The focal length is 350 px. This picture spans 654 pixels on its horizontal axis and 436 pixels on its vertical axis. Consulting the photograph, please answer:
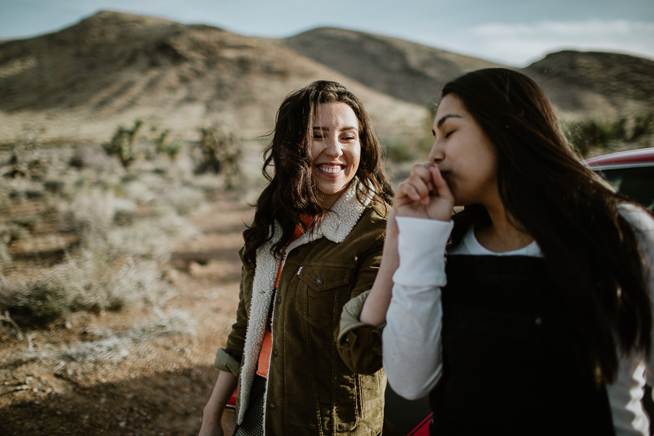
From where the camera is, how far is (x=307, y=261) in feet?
5.04

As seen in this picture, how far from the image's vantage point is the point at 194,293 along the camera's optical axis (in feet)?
17.4

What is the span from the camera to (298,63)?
4381 centimetres

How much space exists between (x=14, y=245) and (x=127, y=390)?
4253 millimetres

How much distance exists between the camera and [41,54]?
116 ft

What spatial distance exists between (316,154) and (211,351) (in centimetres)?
327

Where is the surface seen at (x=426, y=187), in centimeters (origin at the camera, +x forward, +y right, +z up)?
(107, 30, 9)

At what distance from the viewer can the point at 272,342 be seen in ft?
5.23

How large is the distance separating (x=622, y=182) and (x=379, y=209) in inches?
68.9

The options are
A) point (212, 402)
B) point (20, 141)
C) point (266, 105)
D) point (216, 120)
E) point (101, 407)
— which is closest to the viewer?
point (212, 402)

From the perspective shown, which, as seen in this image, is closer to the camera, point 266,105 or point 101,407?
point 101,407

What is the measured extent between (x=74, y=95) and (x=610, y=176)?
3745 cm

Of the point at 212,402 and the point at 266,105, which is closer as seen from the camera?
the point at 212,402

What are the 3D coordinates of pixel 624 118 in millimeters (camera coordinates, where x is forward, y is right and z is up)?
(11000, 9263, 3088)

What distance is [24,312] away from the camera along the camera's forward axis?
4051 millimetres

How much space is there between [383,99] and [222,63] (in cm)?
1844

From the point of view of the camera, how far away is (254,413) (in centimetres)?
165

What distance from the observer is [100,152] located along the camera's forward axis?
11.4 metres

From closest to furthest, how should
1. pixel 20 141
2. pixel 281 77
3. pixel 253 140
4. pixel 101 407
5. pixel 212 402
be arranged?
pixel 212 402, pixel 101 407, pixel 20 141, pixel 253 140, pixel 281 77

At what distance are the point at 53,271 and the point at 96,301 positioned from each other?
693 mm

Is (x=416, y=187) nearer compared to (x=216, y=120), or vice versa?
(x=416, y=187)

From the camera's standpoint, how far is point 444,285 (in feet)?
3.50

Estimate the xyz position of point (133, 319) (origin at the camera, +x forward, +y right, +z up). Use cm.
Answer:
(438, -241, -126)
